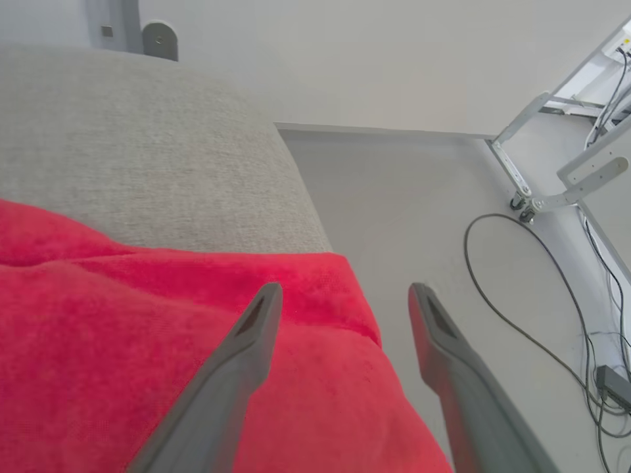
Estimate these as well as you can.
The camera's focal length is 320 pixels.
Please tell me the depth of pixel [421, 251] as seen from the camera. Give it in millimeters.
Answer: approximately 719 mm
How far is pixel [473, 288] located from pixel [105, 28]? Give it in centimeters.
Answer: approximately 78 cm
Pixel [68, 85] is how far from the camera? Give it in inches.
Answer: approximately 9 in
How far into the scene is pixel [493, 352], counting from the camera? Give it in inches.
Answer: approximately 25 in
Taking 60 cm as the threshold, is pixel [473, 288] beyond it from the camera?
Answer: yes
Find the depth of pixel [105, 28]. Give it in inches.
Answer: approximately 16 in
